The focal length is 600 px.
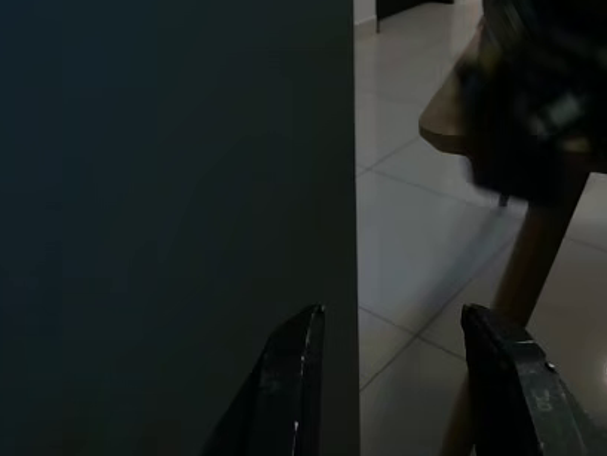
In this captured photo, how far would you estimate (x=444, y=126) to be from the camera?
57.1 cm

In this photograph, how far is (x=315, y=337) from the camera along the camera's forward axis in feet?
0.338

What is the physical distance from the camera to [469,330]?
4.16 inches

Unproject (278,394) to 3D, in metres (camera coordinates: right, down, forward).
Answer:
(-0.003, 0.023, 0.084)

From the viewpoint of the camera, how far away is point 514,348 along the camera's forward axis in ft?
0.293

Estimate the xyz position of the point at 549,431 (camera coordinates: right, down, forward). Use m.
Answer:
(0.032, 0.026, 0.074)

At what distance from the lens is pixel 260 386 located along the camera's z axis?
0.085 meters

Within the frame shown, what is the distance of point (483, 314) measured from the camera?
0.104 m

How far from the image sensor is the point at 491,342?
0.094 metres

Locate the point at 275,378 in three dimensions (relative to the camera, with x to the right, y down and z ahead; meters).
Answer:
(-0.004, 0.022, 0.087)

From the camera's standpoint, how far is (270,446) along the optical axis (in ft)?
0.248

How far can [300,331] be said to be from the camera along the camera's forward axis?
0.102 meters
